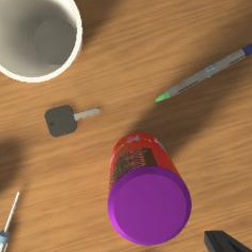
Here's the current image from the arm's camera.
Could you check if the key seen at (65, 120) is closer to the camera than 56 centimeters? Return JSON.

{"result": true}

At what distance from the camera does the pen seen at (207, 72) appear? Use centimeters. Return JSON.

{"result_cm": 33.7}

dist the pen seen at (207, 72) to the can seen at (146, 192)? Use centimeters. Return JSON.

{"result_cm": 15.8}

